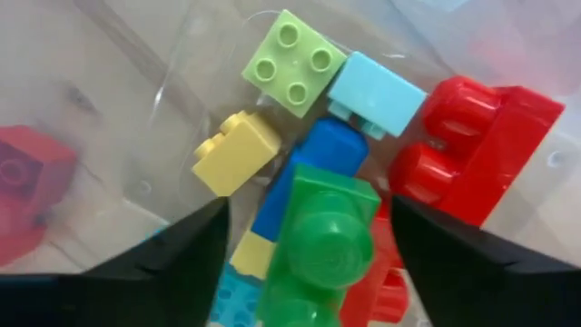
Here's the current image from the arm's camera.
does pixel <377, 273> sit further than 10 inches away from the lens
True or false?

false

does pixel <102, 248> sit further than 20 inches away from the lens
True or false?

false

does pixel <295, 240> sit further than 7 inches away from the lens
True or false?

false

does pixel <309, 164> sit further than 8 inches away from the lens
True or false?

false

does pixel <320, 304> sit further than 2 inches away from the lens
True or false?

true

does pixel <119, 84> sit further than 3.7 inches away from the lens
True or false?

true

